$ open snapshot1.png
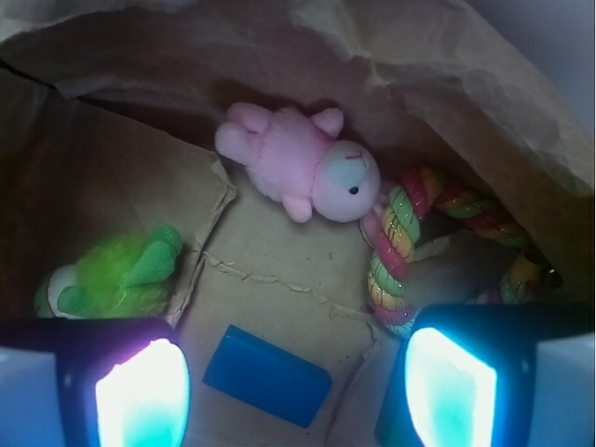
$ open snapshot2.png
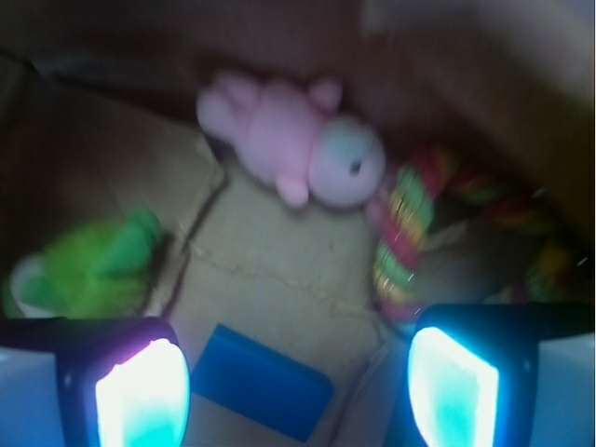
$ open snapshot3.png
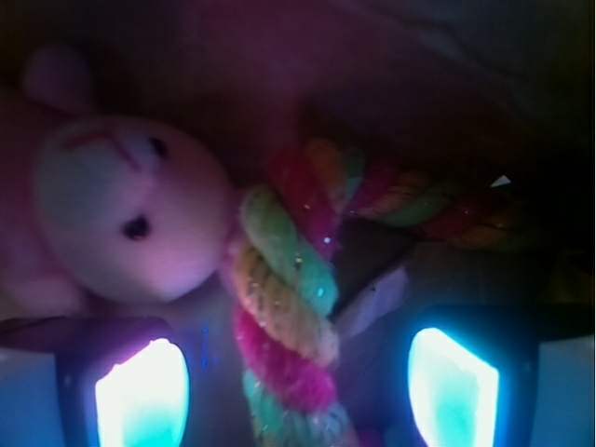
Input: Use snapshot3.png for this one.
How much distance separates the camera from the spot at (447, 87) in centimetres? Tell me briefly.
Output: It's 6.5 cm away.
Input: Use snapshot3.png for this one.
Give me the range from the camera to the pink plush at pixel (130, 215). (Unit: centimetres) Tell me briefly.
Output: 5.2 cm, roughly.
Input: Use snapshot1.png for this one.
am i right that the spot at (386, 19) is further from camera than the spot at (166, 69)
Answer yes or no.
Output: no
